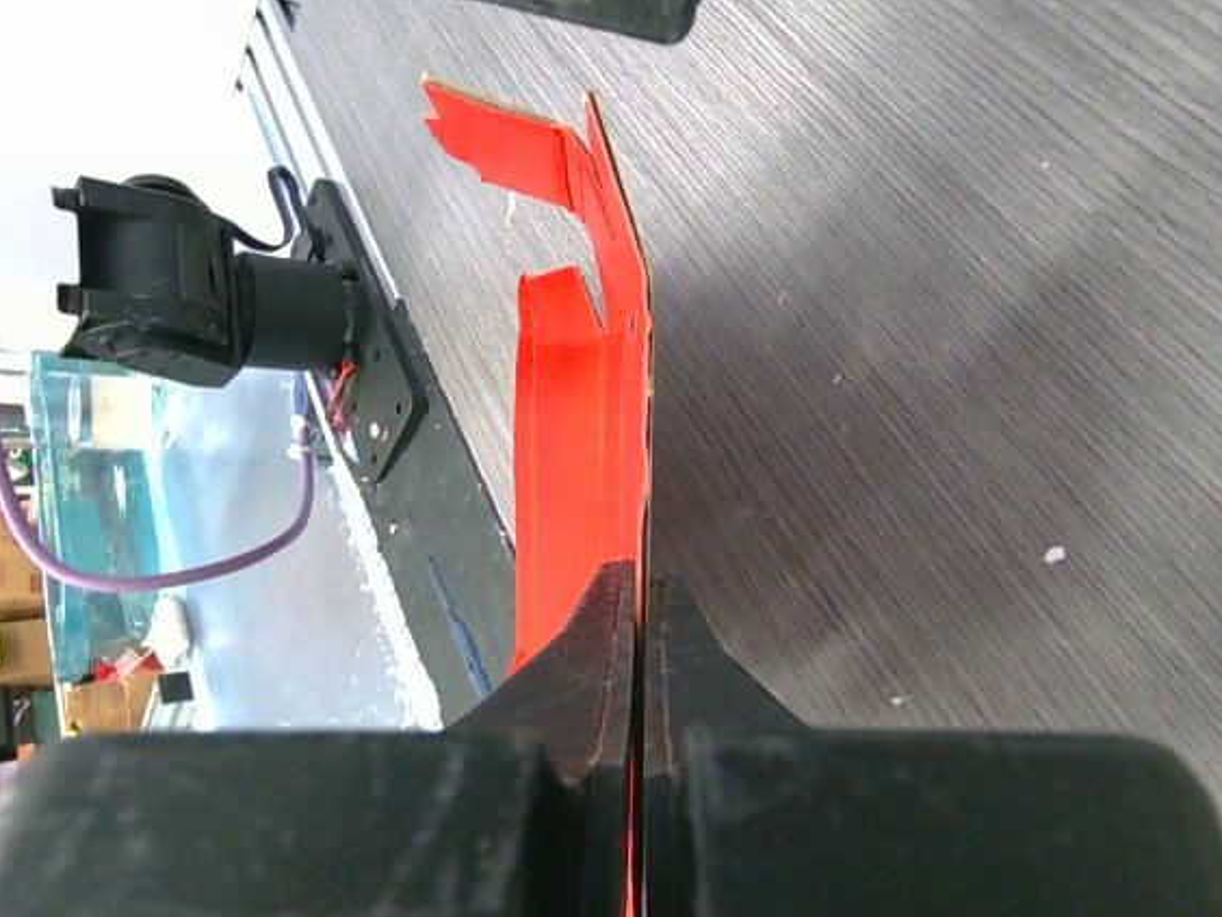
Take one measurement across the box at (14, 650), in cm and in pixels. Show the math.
Physical size: about 26.5 cm
Edge pixels: (14, 621), (14, 686)
Size in the image = 686 - 621 = 65 px
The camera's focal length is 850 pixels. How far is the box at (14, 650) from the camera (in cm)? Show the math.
Distance = focal length * physical size / size in the image = 850 * 26.5 / 65 = 346.5 cm
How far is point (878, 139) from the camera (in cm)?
24.1
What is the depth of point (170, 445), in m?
0.819
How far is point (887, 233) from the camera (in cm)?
24.0
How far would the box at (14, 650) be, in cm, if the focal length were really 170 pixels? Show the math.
Distance = focal length * physical size / size in the image = 170 * 26.5 / 65 = 69.3 cm
